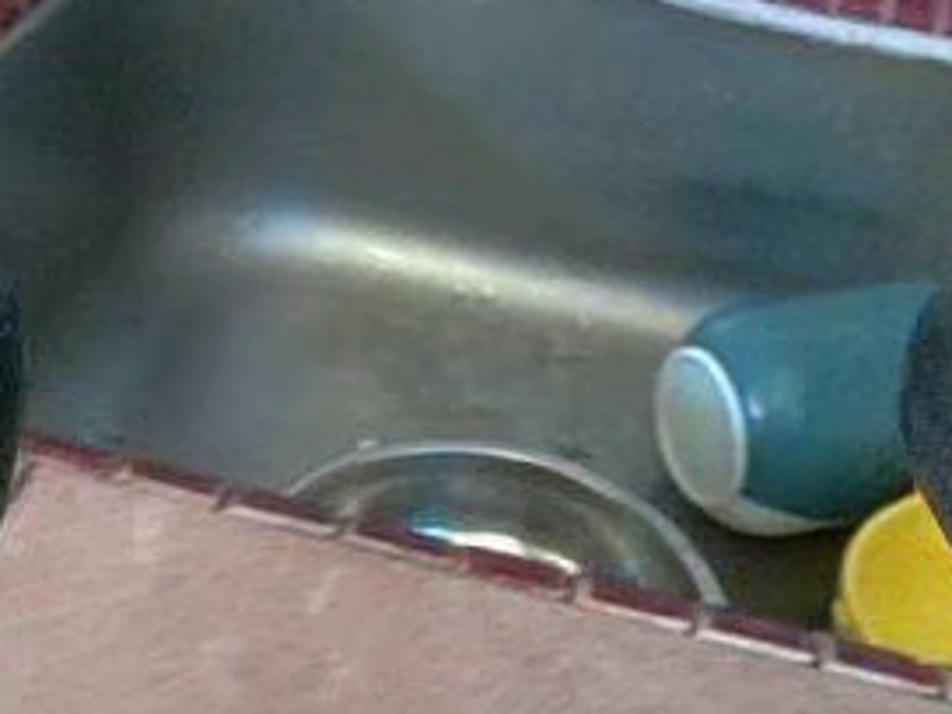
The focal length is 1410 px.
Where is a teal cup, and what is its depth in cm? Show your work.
Location: (799, 407)
Opposite edges: (789, 294), (806, 531)
Size in the image = √((806 - 789)² + (531 - 294)²) = 238 px
True size ≈ 8.2 cm
Depth = focal length · true size / size in the image = 1410 · 8.2 / 238 = 48.6 cm
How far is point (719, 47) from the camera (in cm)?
50.9
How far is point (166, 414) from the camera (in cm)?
49.7
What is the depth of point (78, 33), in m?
0.445
